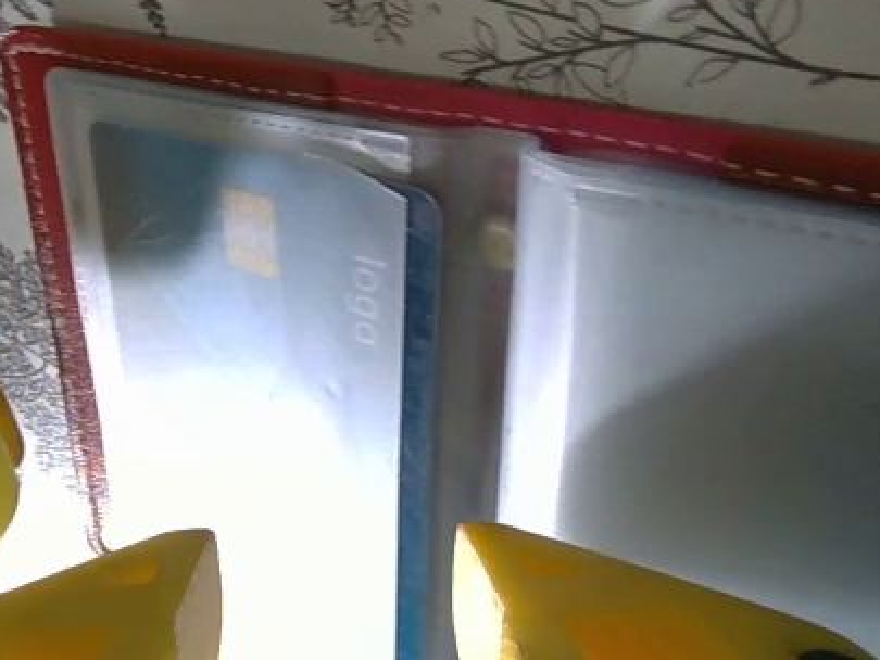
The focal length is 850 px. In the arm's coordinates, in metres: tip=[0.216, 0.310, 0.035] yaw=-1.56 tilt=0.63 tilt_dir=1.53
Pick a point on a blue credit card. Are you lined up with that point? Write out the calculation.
Blue credit card: pixel (424, 213)
Where the gripper would land if lowered straight down: (442, 456)
Gap right in the image ≈ -0.004 m
Gap up in the image ≈ 0.034 m
Image right, in the arm's axes = (cos(yaw), sin(yaw)) = (cos(-1.56), sin(-1.56)) = (0.011, -1.000)
Image up, in the arm's axes = (-sin(yaw), cos(yaw)) = (1.000, 0.011)
Move = gap right × image right + gap up × image up = -0.004 × (0.011, -1.000) + 0.034 × (1.000, 0.011) = (0.034, 0.004) m
Goal = tip + move = (0.216, 0.310) + (0.034, 0.004) = (0.250, 0.314) m
Distance to move = √(0.034² + 0.004²) = 0.034 m
Lined up (within 0.02 m)? 0.034 ≥ 0.02, so no
